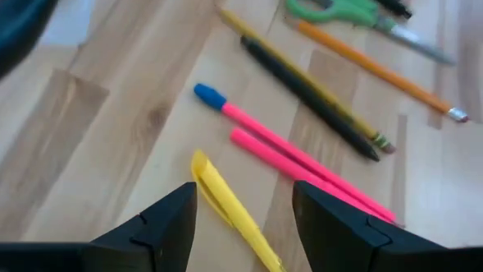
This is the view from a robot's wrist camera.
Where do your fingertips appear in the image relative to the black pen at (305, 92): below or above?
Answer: below
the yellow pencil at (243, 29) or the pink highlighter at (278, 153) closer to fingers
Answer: the pink highlighter
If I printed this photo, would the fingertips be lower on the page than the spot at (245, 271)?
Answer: no
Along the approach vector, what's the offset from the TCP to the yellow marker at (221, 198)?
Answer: ~5.2 centimeters
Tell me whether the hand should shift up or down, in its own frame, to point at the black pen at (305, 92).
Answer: up
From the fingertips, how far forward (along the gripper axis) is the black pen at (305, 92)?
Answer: ~11.5 centimeters
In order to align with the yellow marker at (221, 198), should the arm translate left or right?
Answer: left
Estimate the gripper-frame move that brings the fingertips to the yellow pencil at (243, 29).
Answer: right 0.7 centimeters, up 7.3 centimeters, forward 14.5 centimeters
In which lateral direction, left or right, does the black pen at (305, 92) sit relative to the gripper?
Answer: right
